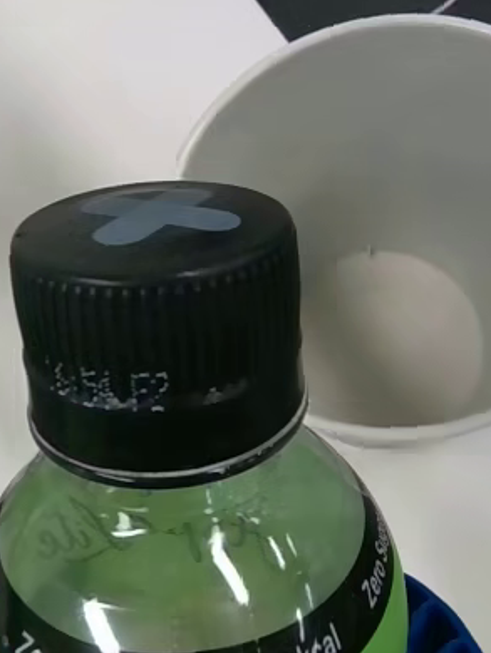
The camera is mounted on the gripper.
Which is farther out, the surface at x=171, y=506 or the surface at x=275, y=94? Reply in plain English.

Of the two, the surface at x=171, y=506 and the surface at x=275, y=94, the farther is the surface at x=275, y=94.

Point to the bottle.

x=180, y=534

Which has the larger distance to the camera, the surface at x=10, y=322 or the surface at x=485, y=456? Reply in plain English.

Seen from the camera, of the surface at x=10, y=322 and the surface at x=485, y=456 the further one is the surface at x=10, y=322.

